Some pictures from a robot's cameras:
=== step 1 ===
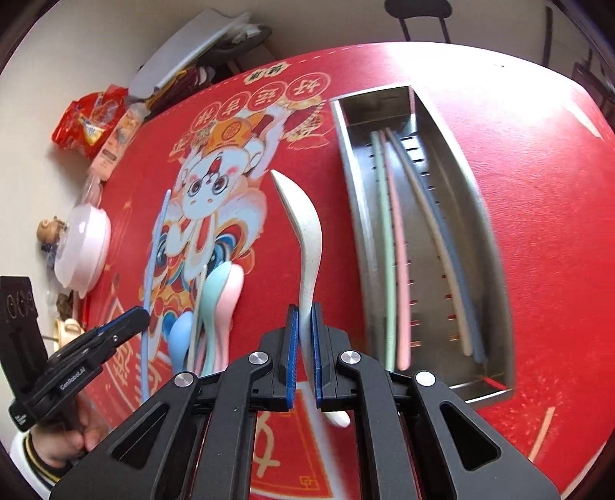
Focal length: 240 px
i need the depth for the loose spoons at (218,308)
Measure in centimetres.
20.4 cm

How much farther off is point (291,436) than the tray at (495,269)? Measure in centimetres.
4.9 cm

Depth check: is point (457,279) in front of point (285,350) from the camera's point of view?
no

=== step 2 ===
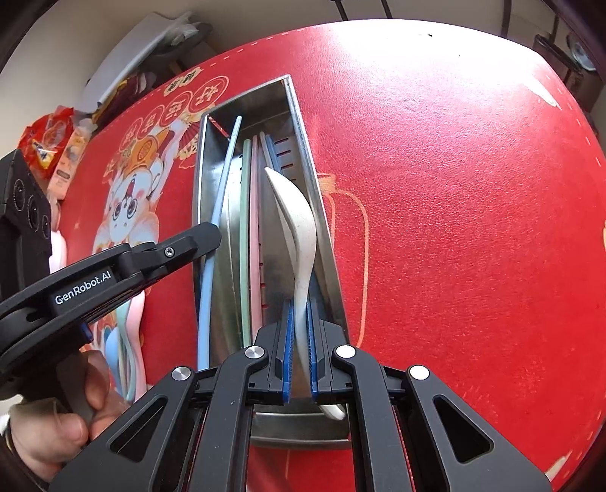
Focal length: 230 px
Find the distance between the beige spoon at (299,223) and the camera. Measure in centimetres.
11.2 cm

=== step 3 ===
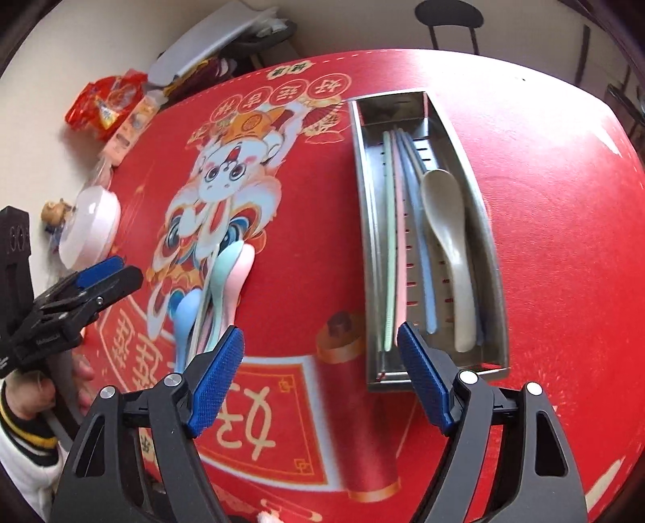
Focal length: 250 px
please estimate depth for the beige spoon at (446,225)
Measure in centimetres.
18.1 cm

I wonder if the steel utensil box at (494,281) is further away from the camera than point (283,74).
no

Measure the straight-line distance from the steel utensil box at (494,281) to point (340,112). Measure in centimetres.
27.9 cm

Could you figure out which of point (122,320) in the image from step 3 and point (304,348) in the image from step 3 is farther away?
point (122,320) in the image from step 3

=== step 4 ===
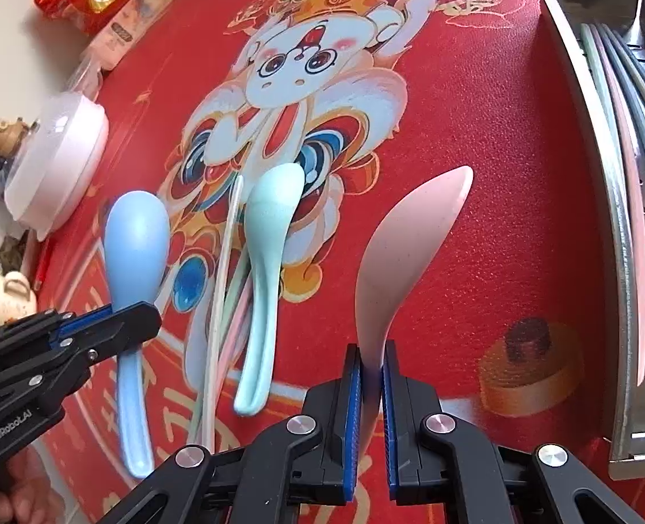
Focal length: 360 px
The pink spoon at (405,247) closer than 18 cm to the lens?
yes

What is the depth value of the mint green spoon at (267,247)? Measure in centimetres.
19.1 cm

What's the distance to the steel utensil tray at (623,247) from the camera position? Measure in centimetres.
8.6 cm

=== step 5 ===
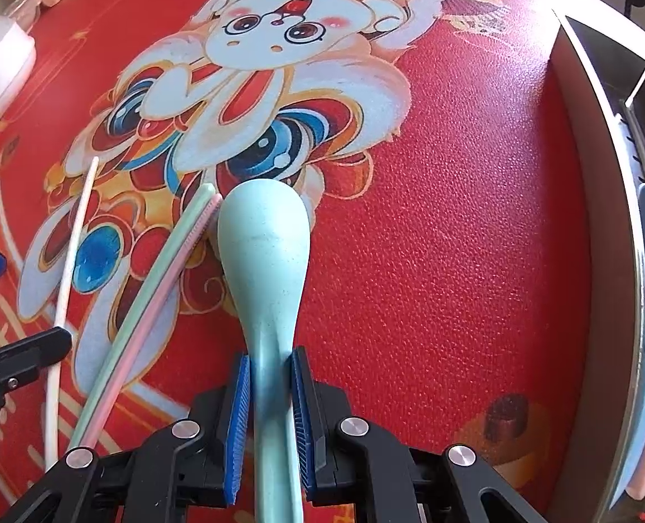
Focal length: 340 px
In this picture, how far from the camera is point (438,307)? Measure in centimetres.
12.9 cm

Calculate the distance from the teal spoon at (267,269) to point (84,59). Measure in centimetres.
31.6 cm

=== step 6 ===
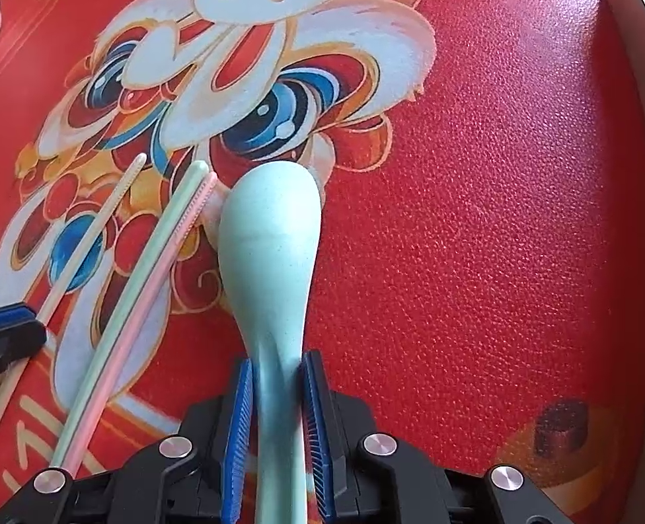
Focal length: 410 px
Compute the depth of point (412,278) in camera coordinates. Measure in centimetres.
13.2 cm

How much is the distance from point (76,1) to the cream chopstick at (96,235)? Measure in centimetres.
25.5 cm

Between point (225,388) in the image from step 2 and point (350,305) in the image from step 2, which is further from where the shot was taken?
point (350,305) in the image from step 2

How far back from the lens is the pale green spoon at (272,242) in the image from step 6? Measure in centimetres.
12.2 cm

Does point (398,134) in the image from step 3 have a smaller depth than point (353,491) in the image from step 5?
no

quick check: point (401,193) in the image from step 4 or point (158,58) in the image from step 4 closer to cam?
point (401,193) in the image from step 4

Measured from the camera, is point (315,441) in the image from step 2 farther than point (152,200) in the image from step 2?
no

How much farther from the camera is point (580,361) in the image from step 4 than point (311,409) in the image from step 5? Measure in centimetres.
3.0 cm

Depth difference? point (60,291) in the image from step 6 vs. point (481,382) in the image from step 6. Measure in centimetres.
4.1 cm

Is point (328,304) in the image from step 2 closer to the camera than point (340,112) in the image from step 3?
yes

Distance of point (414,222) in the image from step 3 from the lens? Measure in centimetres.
20.8 cm

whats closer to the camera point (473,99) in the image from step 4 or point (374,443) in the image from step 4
point (374,443) in the image from step 4

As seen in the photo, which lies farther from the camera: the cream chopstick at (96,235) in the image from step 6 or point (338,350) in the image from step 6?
the cream chopstick at (96,235) in the image from step 6

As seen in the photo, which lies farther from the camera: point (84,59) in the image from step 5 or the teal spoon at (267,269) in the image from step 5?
point (84,59) in the image from step 5

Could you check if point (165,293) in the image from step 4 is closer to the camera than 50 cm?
yes

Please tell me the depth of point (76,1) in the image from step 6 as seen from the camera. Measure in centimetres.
25.1 cm

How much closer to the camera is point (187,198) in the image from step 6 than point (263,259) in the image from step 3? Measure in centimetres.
9.9 cm

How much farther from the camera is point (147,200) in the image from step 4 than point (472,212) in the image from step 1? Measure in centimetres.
2.5 cm

